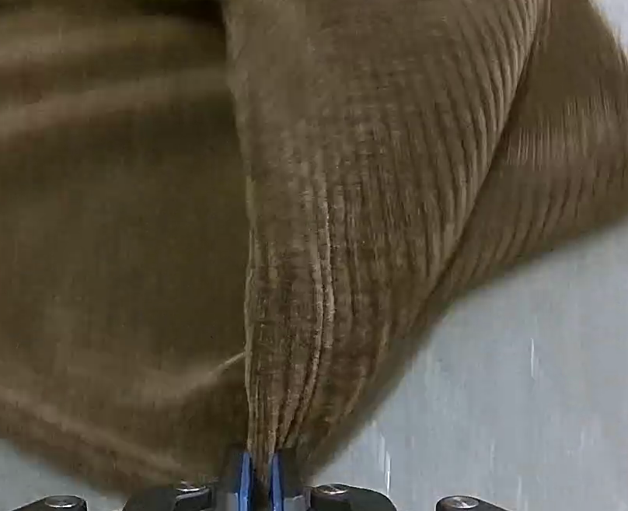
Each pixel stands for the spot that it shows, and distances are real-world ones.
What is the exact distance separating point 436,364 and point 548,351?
0.05m

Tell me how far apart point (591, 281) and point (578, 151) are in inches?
2.52

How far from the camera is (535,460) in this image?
19.9 cm

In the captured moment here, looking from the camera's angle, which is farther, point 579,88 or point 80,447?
point 579,88

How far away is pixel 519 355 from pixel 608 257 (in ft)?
0.23

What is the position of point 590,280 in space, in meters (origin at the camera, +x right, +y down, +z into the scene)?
(0.124, 0.008, 0.239)

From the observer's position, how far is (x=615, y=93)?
213mm

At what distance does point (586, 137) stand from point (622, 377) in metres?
0.10

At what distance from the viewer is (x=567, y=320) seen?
23.0cm

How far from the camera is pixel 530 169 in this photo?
8.10 inches

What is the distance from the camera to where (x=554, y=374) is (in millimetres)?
218

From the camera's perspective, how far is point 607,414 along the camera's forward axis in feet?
0.69

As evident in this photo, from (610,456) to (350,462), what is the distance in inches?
4.25

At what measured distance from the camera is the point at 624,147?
213 millimetres

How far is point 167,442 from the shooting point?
0.15 m

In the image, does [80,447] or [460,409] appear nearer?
[80,447]

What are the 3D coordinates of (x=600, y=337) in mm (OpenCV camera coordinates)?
(124, 32, 227)

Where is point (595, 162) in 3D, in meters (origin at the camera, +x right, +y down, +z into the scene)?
(0.112, -0.039, 0.209)

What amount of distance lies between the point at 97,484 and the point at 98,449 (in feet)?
0.04

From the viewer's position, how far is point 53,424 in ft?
0.52
